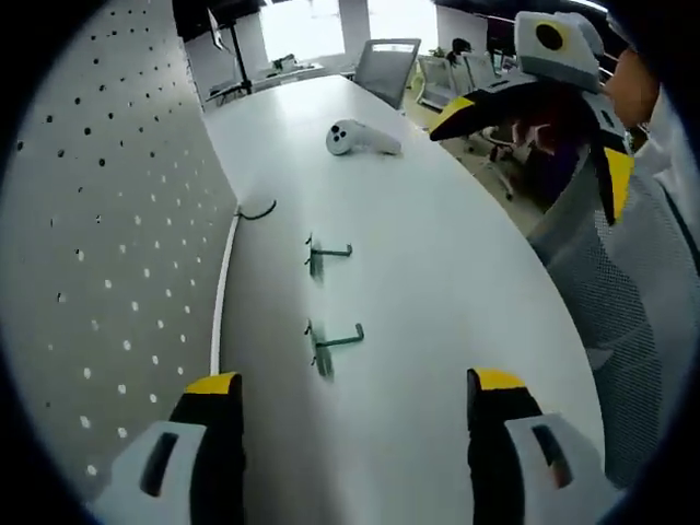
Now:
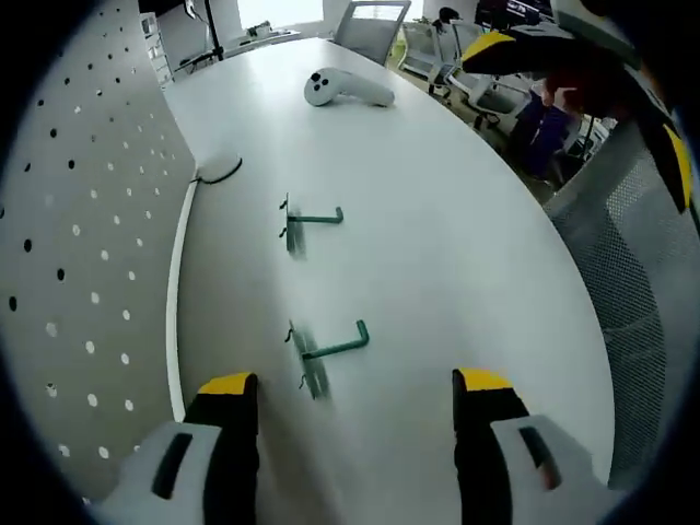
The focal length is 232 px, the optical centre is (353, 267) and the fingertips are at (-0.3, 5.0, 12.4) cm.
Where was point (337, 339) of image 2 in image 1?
[341, 335]
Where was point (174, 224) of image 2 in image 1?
[221, 250]
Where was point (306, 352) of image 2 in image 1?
[318, 342]
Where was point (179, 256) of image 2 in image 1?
[224, 276]
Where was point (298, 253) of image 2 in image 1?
[317, 277]
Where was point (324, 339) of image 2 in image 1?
[332, 334]
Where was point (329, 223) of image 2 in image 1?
[343, 256]
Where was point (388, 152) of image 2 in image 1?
[392, 199]
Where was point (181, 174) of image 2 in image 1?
[223, 207]
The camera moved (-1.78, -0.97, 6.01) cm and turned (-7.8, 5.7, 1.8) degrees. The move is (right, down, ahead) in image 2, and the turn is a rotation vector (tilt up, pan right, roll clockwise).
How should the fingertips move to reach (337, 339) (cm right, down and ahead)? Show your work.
Match in image 1: (341, 335)
Lens distortion: small
With the camera's turn undone = (341, 335) rotated by (7.8, -5.7, -1.8) degrees = (320, 303)
Parallax in y = 303 − 339 = -36 px
Pixels from centre = 303 − 267 = 36 px
Depth = (focal length × move down − pixels from centre × move ahead) / parallax = (232 × (-0.97) − 36 × 6.01) / (-36) = (-225.04 − 216.36) / (-36) = -441.4 / (-36) = 12.3 cm
Right of the camera = (x − centre x) × depth / focal length = (337 − 353) × 12.3 / 232 = -0.8 cm
Down from the camera = (y − centre y) × depth / focal length = (339 − 267) × 12.3 / 232 = 3.8 cm
From the fingertips = (right, down, depth) − fingertips = (-0.8, 3.8, 12.3) − (-0.3, 5.0, 12.4) = (-0.5, -1.2, -0.1) cm
Between the fingers? maybe
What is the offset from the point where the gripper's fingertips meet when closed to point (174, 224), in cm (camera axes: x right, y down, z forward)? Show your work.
Match in image 1: (221, 250)
Lens distortion: too large to triangulate
Depth by eye ≈ 15.4 cm
Right of the camera ≈ -15.5 cm
Down from the camera ≈ -3.7 cm
From the fingertips = (right, down, depth) − fingertips = (-15.5, -3.7, 15.4) − (-0.3, 5.0, 12.4) = (-15.2, -8.7, 3.0) cm
Between the fingers? no
